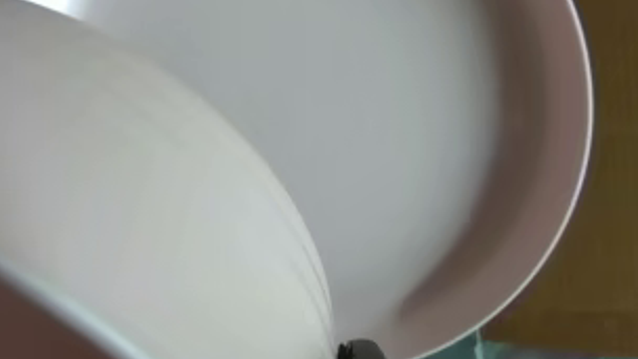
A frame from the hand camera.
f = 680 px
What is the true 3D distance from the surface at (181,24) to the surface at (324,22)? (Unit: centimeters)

That's roughly 4.5 cm.

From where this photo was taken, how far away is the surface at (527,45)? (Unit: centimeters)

Roughly 20.2 cm from the viewpoint.

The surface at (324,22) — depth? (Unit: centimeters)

It's 21.5 cm away.

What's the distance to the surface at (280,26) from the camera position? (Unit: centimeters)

The camera is 21.5 cm from the surface at (280,26).

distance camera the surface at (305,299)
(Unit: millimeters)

I'd estimate 89 mm.

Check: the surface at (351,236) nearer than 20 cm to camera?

no

